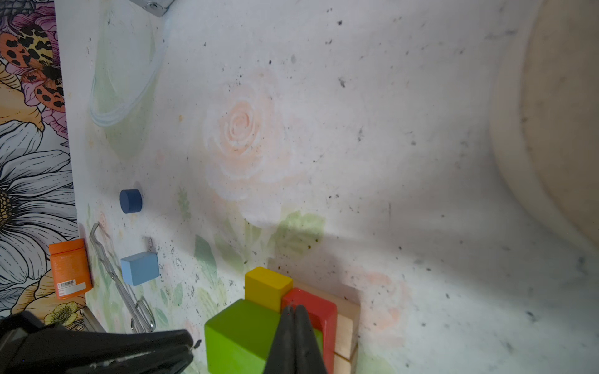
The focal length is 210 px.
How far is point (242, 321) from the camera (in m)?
0.120
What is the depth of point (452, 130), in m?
0.096
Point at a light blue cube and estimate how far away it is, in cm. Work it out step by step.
Location: (138, 265)
Edges: (136, 254), (143, 282)
Apparent span = sqrt((143 - 136)^2 + (282 - 254)^2) = 29 px
True span: about 3.4 cm
Distance from the camera = focal length * true span / apparent span = 210 * 3.4 / 29 = 24.6 cm
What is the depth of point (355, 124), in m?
0.120
